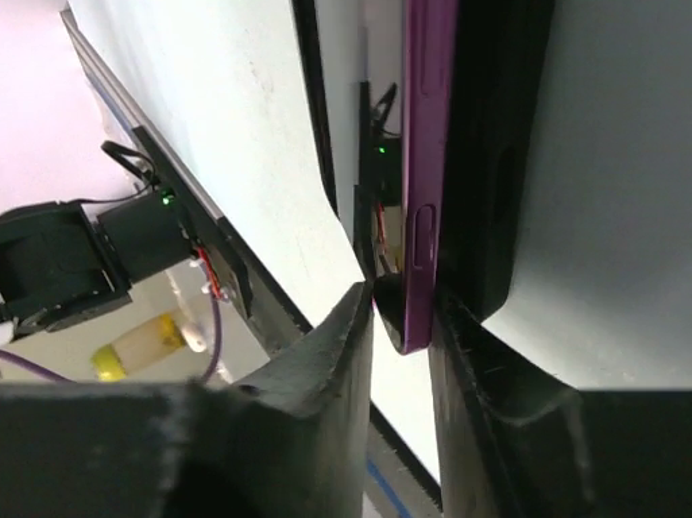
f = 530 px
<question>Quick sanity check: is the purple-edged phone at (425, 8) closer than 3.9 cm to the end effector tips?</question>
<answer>no</answer>
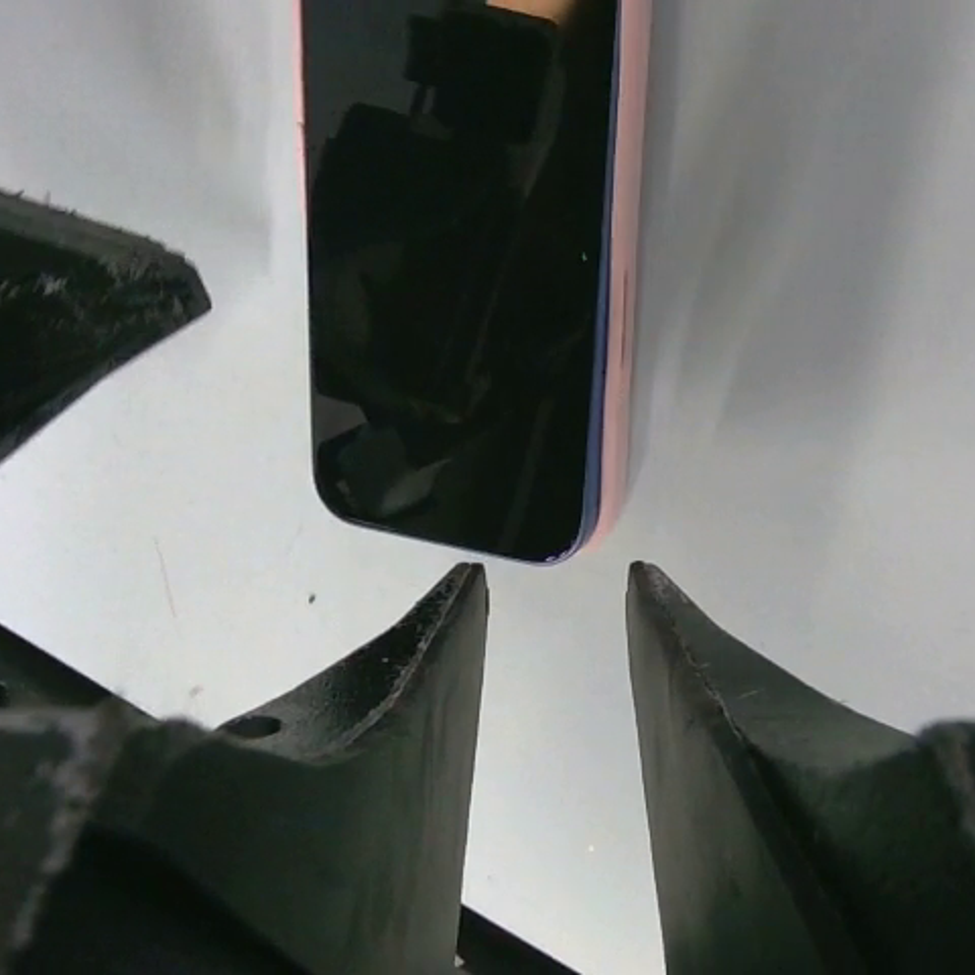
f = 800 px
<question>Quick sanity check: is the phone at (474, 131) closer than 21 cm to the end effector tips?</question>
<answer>yes</answer>
